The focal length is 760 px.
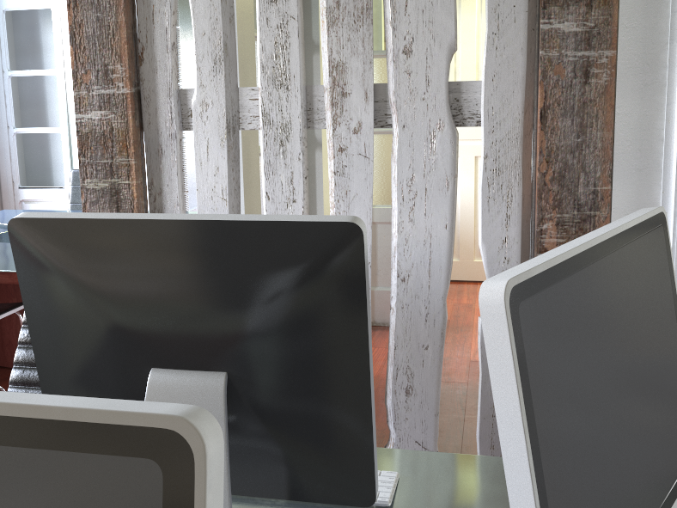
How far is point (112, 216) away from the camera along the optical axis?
0.98 m

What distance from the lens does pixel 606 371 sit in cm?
75

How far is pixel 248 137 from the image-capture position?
2.46 metres

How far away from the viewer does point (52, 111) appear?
605 centimetres

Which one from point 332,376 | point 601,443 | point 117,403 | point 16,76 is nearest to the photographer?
point 117,403

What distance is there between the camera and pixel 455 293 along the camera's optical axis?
209 inches

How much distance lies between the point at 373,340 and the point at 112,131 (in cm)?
249

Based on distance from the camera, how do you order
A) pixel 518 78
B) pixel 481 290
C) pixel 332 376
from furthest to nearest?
1. pixel 518 78
2. pixel 332 376
3. pixel 481 290

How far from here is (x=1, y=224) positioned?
4.53m

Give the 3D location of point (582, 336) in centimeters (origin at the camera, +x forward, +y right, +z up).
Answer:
(71, 23, -8)

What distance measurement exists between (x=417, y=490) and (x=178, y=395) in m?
0.46

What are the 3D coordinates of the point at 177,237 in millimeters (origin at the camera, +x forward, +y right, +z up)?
(957, -204, 21)

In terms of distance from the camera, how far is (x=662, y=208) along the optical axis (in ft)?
3.13

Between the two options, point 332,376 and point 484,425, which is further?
point 484,425

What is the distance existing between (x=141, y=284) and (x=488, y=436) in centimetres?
142

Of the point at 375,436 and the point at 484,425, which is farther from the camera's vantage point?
the point at 484,425

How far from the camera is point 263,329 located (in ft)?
3.16

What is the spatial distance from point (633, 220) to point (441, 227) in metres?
1.19

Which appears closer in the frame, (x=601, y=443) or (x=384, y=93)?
(x=601, y=443)

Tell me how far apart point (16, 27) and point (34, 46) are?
8.5 inches

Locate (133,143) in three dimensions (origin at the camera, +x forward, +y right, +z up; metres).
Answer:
(2.13, -0.58, 0.31)

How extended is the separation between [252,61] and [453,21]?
2.58 feet

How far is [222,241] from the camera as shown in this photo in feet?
3.11
